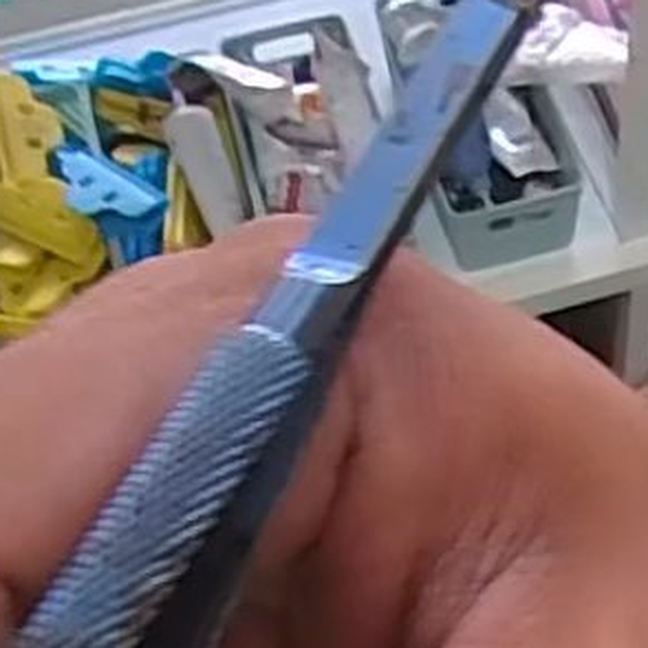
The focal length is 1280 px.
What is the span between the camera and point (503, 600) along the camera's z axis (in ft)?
0.37

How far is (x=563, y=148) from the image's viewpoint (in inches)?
37.53

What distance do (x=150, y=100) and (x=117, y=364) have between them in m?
0.87

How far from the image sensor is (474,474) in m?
0.12

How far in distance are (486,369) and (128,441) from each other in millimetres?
36

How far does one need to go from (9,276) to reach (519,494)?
0.80 m

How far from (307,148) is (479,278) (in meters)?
0.15

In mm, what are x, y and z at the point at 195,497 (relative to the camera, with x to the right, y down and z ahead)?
(-10, 13, 97)

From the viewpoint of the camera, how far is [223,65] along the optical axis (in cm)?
94.2

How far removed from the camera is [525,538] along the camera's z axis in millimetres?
116

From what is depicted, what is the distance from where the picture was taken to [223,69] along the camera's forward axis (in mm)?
939

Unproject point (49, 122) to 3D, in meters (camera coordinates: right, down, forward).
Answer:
(-0.190, -0.139, 0.946)

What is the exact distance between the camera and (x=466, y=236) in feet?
3.02

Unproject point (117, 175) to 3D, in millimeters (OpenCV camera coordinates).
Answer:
(-136, -98, 895)

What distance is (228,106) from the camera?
93.5cm

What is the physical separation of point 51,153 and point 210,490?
86.2 cm

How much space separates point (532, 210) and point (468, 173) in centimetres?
5.4

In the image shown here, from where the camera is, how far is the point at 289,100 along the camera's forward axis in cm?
94.7
